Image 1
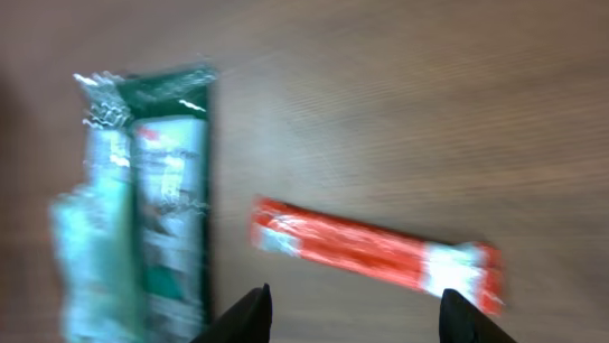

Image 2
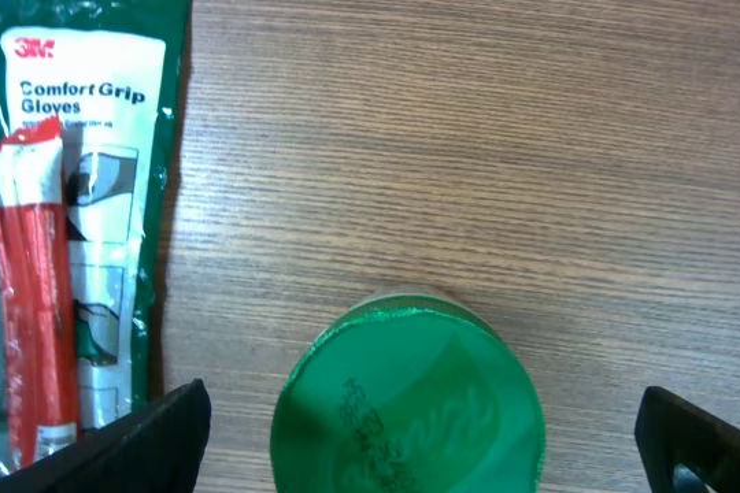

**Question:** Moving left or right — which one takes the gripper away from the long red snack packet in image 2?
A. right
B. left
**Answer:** A

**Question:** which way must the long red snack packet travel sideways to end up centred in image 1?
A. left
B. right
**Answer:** A

